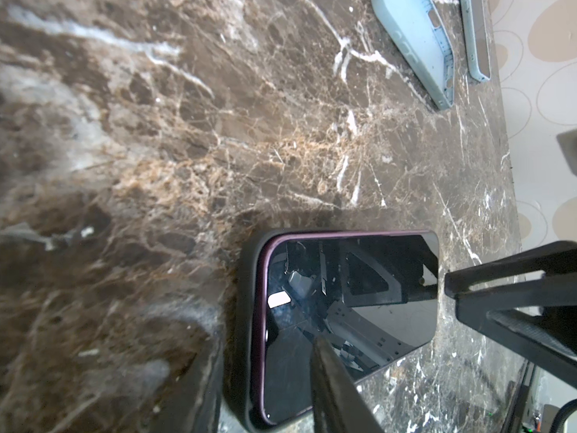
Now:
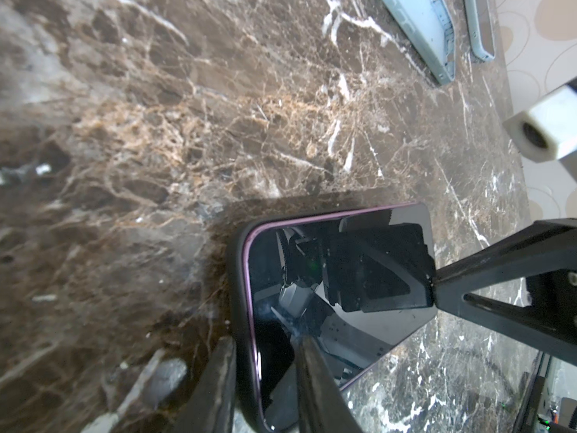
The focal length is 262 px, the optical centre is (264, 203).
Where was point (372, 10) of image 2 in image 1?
[378, 43]
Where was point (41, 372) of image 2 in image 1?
[86, 422]
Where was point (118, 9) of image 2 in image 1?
[152, 70]
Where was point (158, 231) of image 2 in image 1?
[186, 280]
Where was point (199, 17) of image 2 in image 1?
[223, 69]
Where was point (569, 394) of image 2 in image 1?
[550, 401]
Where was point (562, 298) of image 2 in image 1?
moved
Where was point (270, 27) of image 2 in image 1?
[287, 72]
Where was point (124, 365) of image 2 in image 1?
[156, 409]
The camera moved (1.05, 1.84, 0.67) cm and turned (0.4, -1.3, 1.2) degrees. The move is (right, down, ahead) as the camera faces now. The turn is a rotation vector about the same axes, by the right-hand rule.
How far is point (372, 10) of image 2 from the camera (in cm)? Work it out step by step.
In image 1: (378, 43)
Lens distortion: small, but non-square pixels can throw off triangulation
Depth ≈ 19.4 cm
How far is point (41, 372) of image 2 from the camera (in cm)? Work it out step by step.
In image 1: (86, 422)
Lens distortion: small, but non-square pixels can throw off triangulation
Depth ≈ 6.8 cm
